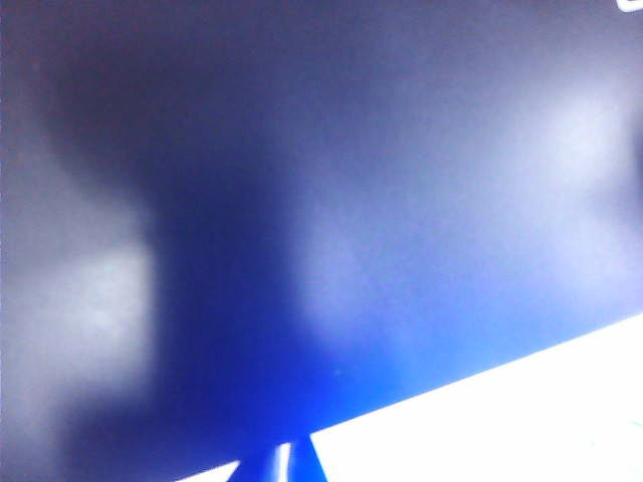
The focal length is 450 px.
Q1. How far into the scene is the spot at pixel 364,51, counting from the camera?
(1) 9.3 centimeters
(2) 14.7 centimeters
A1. (1) 9.3 centimeters

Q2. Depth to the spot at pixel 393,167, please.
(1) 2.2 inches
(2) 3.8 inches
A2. (2) 3.8 inches

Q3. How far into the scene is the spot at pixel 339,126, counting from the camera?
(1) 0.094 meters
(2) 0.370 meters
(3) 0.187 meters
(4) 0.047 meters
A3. (1) 0.094 meters

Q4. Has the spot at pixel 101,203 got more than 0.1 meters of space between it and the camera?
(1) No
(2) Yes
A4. (1) No

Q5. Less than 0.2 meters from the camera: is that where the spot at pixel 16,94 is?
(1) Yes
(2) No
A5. (1) Yes

